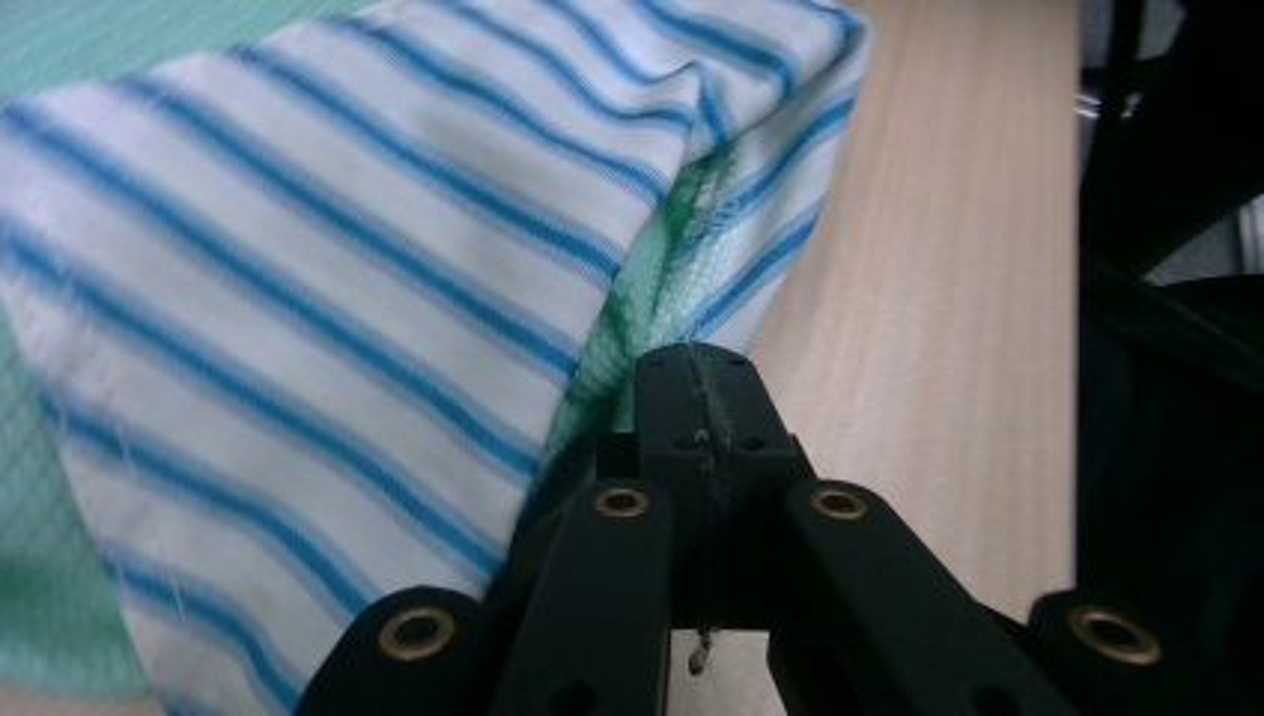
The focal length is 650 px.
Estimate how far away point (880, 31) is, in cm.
17.6
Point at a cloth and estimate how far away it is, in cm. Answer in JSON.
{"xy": [299, 296], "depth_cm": 11.9}
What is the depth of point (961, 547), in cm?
12.5
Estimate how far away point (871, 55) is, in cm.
17.2
